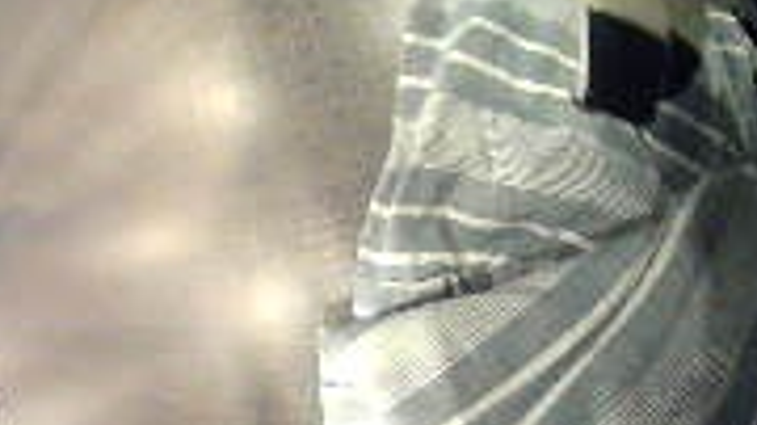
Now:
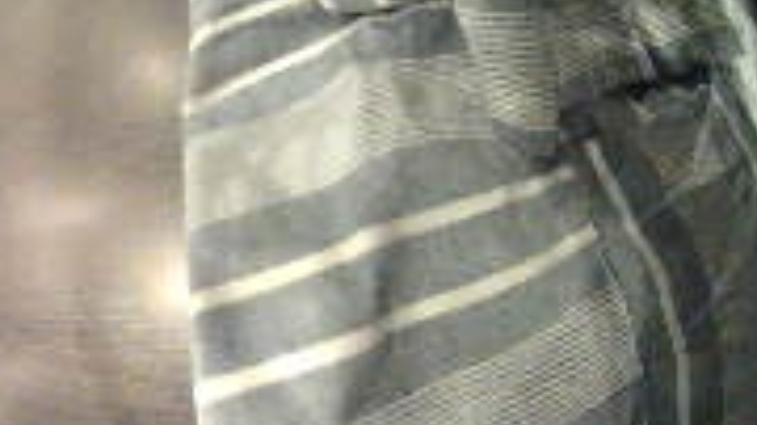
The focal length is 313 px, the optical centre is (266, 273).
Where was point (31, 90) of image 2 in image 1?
[172, 330]
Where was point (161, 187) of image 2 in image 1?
out of view
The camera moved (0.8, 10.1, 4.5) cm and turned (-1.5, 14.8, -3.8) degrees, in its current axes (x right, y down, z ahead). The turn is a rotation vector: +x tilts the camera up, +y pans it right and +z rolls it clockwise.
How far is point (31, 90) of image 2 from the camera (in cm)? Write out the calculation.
In image 1: (172, 330)
Lens distortion: too large to triangulate
Estimated depth ~ 10.3 cm
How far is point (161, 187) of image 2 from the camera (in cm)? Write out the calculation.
In image 1: out of view, so can't triangulate
Estimated depth ~ 9.2 cm
